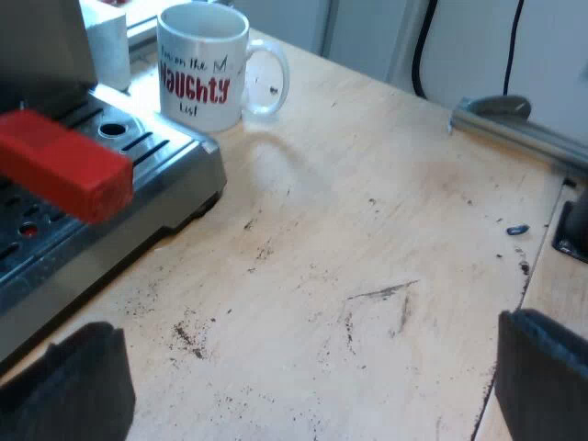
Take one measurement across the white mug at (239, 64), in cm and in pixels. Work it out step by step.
Real span ≈ 11.6 cm
Opposite edges: (159, 68), (287, 62)
Span in pixels = √((287 - 159)² + (68 - 62)²) = 128 px
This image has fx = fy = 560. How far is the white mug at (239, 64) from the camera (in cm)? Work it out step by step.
Distance from the camera = focal length · real span / span in pixels = 560 · 11.6 / 128 = 50.8 cm
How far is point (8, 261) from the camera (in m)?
0.310
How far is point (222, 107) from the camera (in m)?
0.528
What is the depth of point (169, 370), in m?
0.339
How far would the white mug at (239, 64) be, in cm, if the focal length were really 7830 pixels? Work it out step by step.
Distance from the camera = focal length · real span / span in pixels = 7830 · 11.6 / 128 = 709.6 cm
